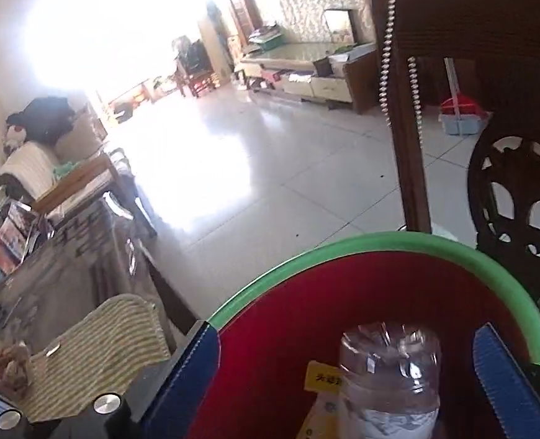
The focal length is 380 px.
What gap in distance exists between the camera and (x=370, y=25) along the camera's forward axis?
92.85 inches

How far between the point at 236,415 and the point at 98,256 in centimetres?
39.9

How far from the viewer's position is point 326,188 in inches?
75.11

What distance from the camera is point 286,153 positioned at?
2.416 metres

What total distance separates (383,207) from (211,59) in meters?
3.983

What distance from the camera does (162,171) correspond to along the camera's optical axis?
3.078m

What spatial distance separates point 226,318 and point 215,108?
3.965 metres

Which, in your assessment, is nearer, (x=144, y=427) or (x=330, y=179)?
(x=144, y=427)

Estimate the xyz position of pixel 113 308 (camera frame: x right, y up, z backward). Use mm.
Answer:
(-198, -107, -438)

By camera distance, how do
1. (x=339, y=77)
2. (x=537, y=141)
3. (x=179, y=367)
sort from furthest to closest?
1. (x=339, y=77)
2. (x=537, y=141)
3. (x=179, y=367)

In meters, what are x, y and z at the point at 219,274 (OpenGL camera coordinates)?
(-0.233, -0.244, -1.719)

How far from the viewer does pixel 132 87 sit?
4.708m

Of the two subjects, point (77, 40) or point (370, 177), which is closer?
point (370, 177)

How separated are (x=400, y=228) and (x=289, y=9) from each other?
2596mm

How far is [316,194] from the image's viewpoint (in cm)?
189.7

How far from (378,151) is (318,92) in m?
0.991

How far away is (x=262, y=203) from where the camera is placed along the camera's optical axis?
80.12 inches

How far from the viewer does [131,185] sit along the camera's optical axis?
218.8 cm

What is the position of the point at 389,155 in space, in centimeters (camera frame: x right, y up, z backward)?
(61.6, 33.8, -190.7)

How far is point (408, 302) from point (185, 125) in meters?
3.936

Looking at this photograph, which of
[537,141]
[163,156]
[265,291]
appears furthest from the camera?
[163,156]

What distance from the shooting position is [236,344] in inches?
11.48

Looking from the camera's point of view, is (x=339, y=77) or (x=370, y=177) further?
(x=339, y=77)
